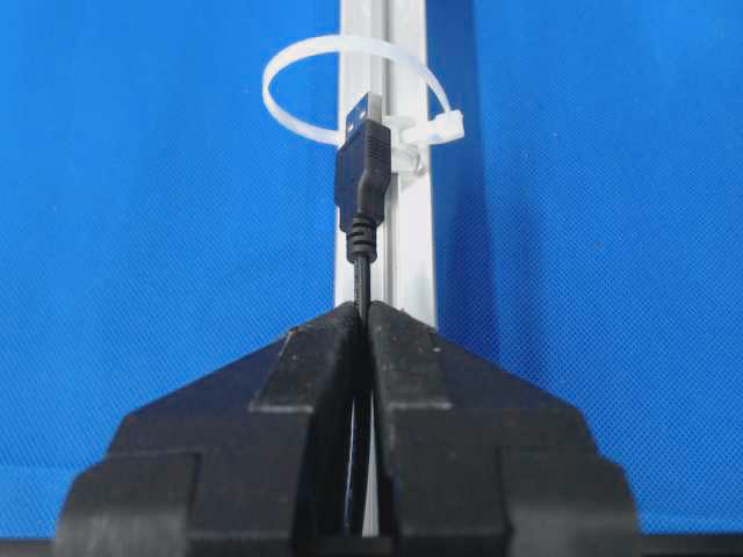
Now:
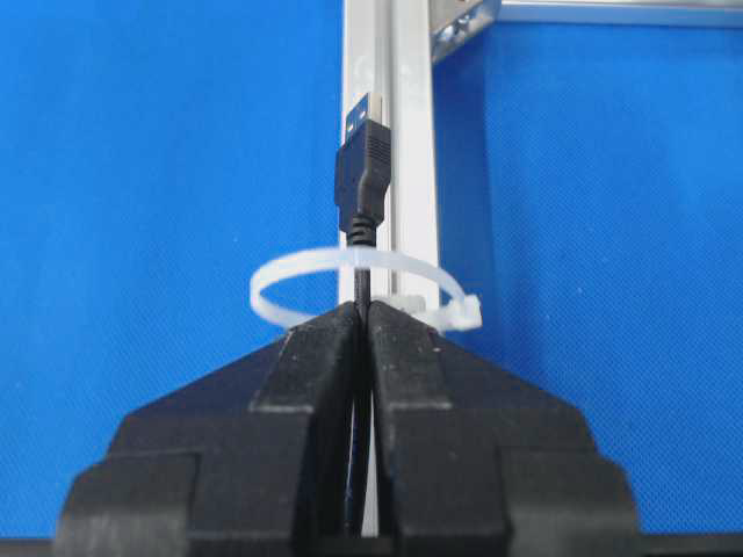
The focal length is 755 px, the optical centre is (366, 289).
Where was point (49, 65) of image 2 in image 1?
out of view
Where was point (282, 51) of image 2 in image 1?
out of view
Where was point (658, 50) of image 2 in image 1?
out of view
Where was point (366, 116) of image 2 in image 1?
moved
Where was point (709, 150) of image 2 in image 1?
[676, 18]
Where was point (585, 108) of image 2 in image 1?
out of view
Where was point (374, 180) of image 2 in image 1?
moved
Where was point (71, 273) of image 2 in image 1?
[100, 118]
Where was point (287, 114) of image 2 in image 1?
out of view
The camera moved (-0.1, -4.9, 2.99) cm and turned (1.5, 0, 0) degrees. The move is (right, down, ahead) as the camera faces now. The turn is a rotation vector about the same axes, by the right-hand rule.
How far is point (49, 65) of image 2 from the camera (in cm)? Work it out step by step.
In image 1: out of view, so can't triangulate
Estimated depth: about 27.8 cm
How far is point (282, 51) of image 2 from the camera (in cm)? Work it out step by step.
In image 1: out of view, so can't triangulate
Estimated depth: about 28.4 cm
